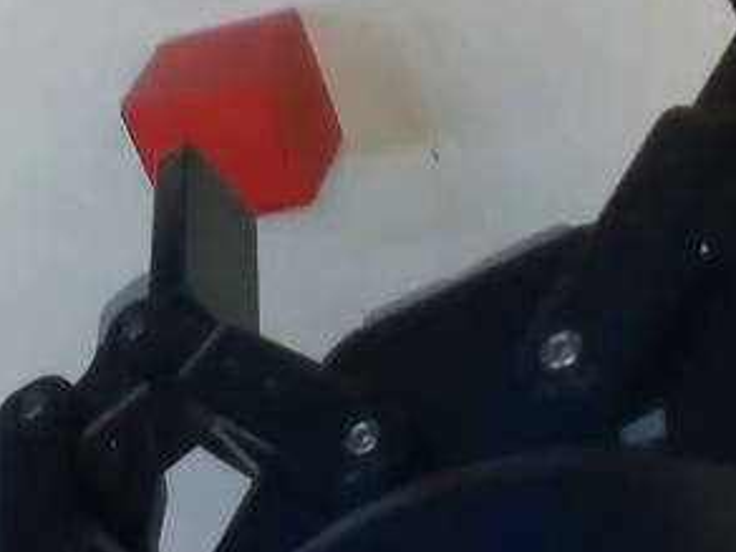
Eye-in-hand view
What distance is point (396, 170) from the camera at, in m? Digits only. 0.517
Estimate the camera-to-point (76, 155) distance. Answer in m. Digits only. 0.537
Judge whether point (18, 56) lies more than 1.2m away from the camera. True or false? false
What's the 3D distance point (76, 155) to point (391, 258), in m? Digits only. 0.117
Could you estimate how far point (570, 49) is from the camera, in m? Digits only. 0.482
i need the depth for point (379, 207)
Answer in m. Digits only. 0.526
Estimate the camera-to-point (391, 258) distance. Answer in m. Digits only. 0.538
